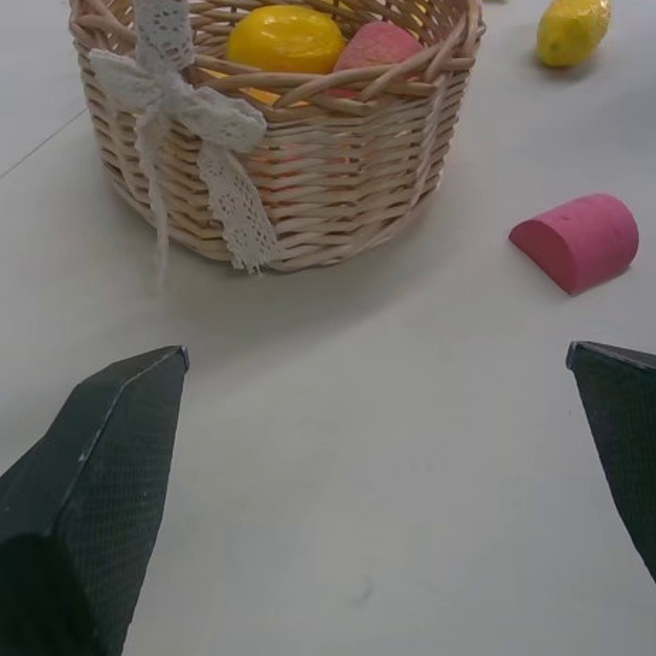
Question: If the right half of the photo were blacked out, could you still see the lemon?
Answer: No.

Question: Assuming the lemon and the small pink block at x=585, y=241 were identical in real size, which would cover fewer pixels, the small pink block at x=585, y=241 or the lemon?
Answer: The lemon.

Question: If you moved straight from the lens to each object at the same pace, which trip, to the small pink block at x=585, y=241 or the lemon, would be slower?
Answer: The lemon.

